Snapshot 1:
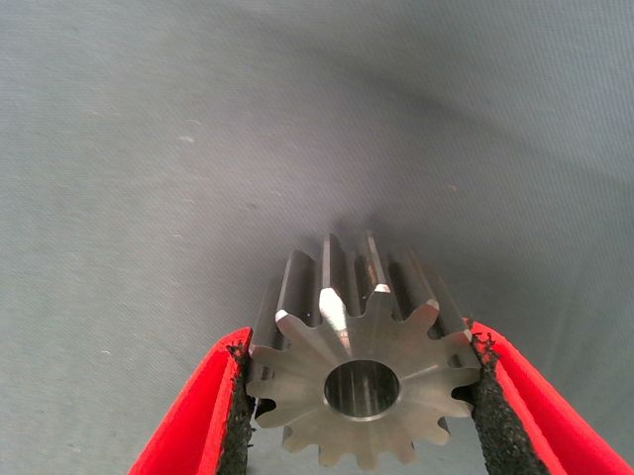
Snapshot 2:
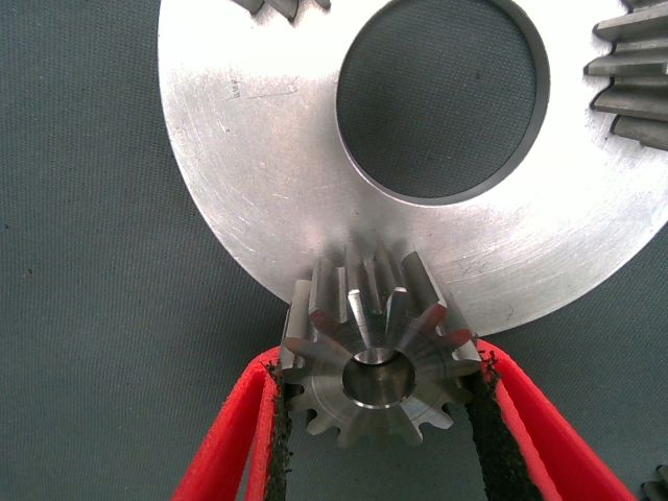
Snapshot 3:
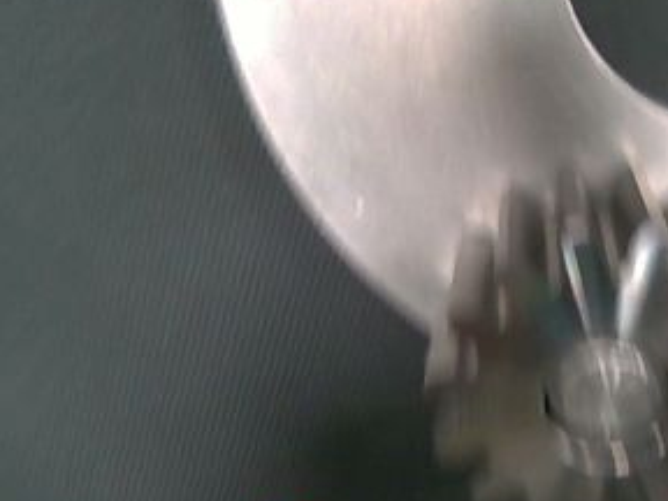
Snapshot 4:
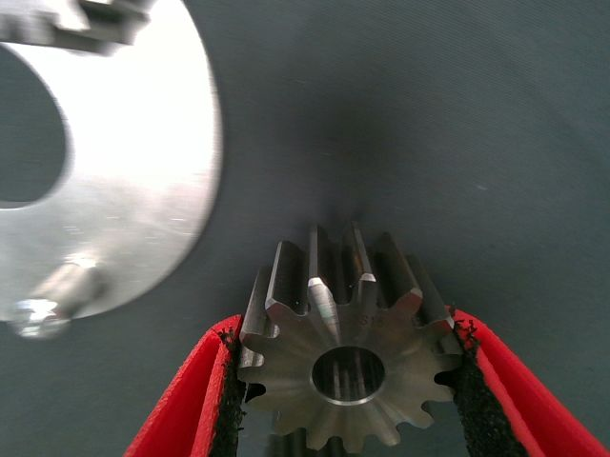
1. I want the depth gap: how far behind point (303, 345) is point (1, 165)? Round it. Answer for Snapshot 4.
The depth of point (1, 165) exceeds that of point (303, 345) by 4 cm.
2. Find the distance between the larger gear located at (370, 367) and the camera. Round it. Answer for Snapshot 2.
The distance between the lens and the larger gear located at (370, 367) is 9 cm.
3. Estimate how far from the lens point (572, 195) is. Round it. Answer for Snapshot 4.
Relative to the camera, point (572, 195) sits at a depth of 14 cm.
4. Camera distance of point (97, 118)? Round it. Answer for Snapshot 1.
Seen from the camera, point (97, 118) lies at a depth of 10 cm.
